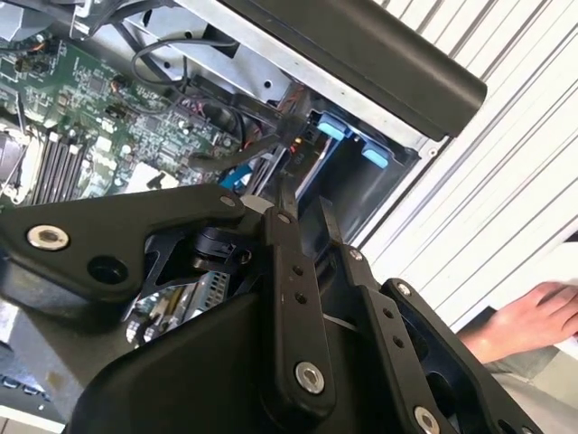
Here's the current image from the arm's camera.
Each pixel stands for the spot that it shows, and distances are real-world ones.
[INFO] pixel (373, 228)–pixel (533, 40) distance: 242 mm
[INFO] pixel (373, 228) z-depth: 229 mm
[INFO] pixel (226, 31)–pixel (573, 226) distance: 436 mm
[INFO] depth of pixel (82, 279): 64 mm
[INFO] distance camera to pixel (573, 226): 404 mm
